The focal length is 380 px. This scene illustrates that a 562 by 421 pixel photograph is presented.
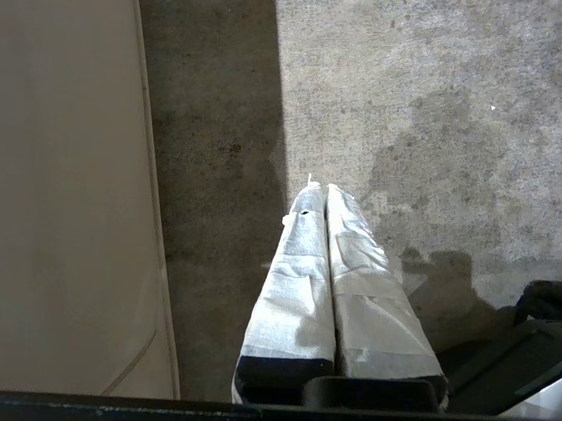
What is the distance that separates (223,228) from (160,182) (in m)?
0.113

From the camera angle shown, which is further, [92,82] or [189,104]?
[189,104]

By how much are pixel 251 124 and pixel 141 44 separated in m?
0.192

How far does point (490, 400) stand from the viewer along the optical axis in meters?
0.317

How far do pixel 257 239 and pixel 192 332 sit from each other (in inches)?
6.94

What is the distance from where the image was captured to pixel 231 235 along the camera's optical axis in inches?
21.70

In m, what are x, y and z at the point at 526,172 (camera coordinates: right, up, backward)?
(0.339, 0.053, -0.515)

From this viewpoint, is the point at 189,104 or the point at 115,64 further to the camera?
the point at 189,104

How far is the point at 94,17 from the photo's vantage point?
266 mm

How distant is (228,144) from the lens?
0.537 metres

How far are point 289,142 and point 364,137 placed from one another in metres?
0.104

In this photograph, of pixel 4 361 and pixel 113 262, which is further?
pixel 113 262

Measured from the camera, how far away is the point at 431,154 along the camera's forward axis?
520 millimetres

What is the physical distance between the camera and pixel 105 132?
273 millimetres

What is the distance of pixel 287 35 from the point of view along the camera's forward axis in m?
0.517

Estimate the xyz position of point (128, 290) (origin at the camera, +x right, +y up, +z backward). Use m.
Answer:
(-0.121, -0.063, -0.299)

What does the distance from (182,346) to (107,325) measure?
340 millimetres

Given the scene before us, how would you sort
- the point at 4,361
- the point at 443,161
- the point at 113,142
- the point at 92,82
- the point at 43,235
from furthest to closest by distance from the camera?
the point at 443,161 → the point at 113,142 → the point at 92,82 → the point at 43,235 → the point at 4,361

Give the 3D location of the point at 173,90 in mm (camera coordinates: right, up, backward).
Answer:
(-151, 168, -534)

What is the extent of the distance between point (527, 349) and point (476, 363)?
0.051 m

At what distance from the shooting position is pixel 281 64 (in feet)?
1.711

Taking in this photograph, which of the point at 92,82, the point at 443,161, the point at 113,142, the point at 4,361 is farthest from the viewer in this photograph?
the point at 443,161

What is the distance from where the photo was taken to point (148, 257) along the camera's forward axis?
1.146 ft
